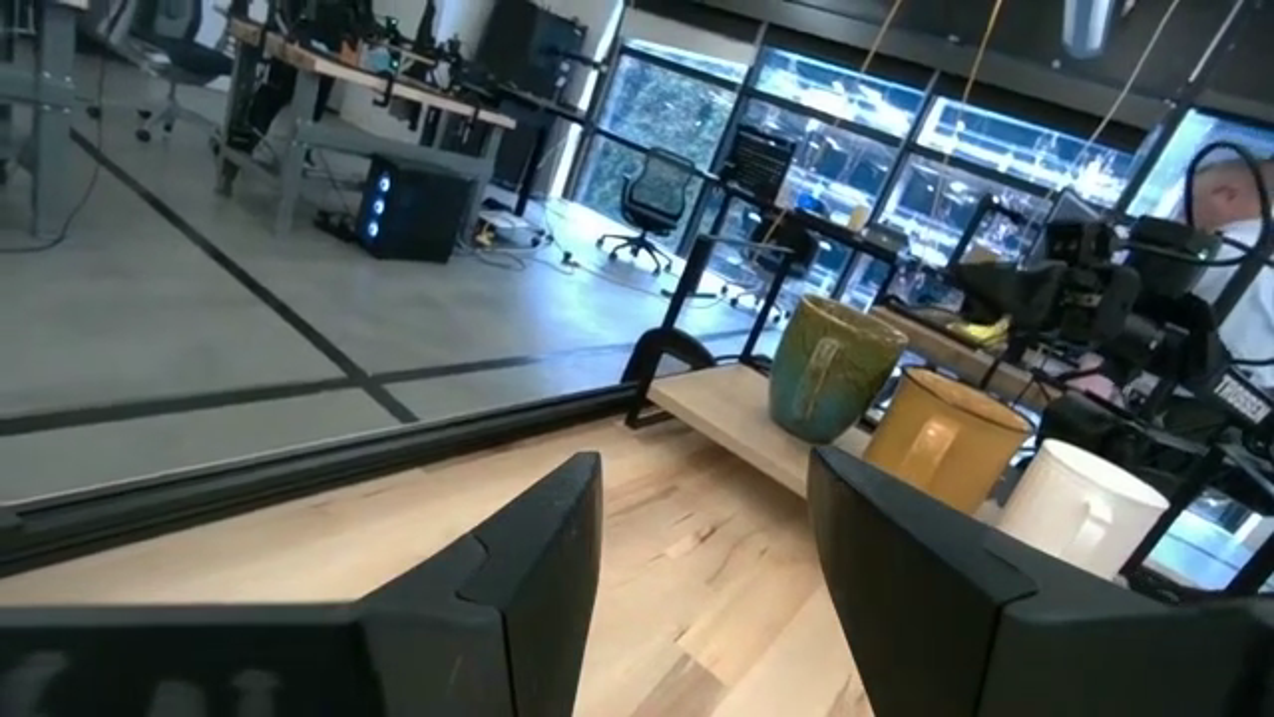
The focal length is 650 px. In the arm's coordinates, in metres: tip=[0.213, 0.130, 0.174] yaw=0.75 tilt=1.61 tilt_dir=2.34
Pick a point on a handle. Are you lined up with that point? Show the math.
Handle: pixel (825, 355)
Where the gripper would land, going straight down: below the picture
Offset right in the picture ≈ 0.157 m
Offset up in the picture ≈ 0.398 m
Picture right, in the arm's axes = (cos(yaw), sin(yaw)) = (cos(0.75), sin(0.75)) = (0.732, 0.682)
Picture up, in the arm's axes = (-sin(yaw), cos(yaw)) = (-0.682, 0.732)
Move = offset right × picture right + offset up × picture up = 0.157 × (0.732, 0.682) + 0.398 × (-0.682, 0.732) = (-0.157, 0.398) m
New position = tip + move = (0.213, 0.130) + (-0.157, 0.398) = (0.056, 0.528) m
Length of the move = √((-0.157)² + 0.398²) = 0.428 m
Lined up (within 0.02 m)? 0.428 ≥ 0.02, so no
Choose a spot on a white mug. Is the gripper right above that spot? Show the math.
White mug: pixel (1081, 514)
Where the gripper would land, going straight down: below the picture
Offset right in the picture ≈ 0.334 m
Offset up in the picture ≈ 0.292 m
Picture right, in the arm's axes = (cos(yaw), sin(yaw)) = (cos(0.75), sin(0.75)) = (0.732, 0.682)
Picture up, in the arm's axes = (-sin(yaw), cos(yaw)) = (-0.682, 0.732)
Move = offset right × picture right + offset up × picture up = 0.334 × (0.732, 0.682) + 0.292 × (-0.682, 0.732) = (0.045, 0.442) m
New position = tip + move = (0.213, 0.130) + (0.045, 0.442) = (0.258, 0.572) m
Length of the move = √(0.045² + 0.442²) = 0.444 m
Lined up (within 0.02 m)? 0.444 ≥ 0.02, so no
